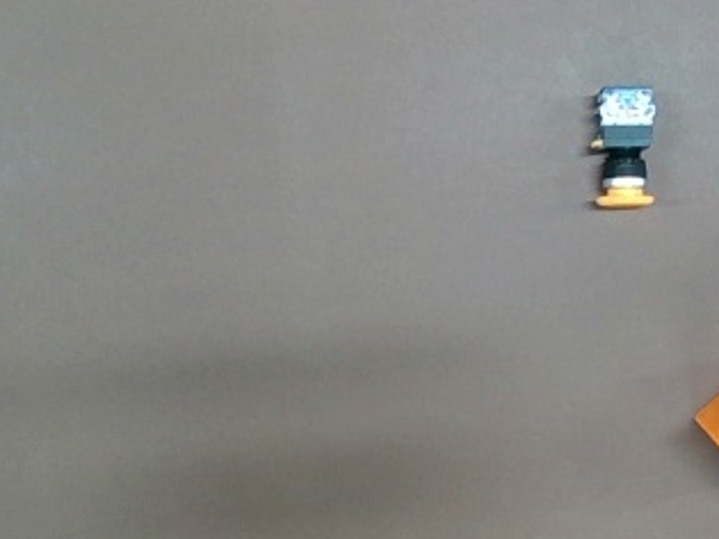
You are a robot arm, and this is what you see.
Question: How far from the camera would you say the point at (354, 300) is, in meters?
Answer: It's about 0.62m away.

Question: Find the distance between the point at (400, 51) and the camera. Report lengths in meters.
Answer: The point at (400, 51) sits about 0.60m away.

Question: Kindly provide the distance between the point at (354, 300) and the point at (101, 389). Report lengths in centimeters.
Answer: Around 19cm, point to point.

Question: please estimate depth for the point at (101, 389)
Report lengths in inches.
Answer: Close to 26in.

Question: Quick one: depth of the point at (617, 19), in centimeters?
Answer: That's 58cm.

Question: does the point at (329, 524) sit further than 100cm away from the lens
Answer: No.

